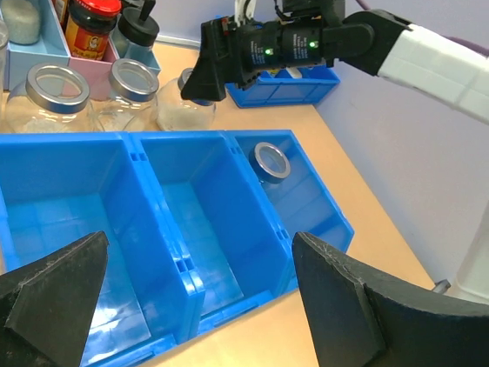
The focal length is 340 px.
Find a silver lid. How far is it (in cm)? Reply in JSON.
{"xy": [134, 82], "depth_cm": 45.8}
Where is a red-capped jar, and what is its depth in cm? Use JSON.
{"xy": [95, 6], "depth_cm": 44.4}
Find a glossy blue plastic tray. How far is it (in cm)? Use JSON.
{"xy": [199, 234], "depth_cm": 50.8}
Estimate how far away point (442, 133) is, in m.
0.742
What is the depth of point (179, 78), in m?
0.523
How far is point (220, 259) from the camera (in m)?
0.504
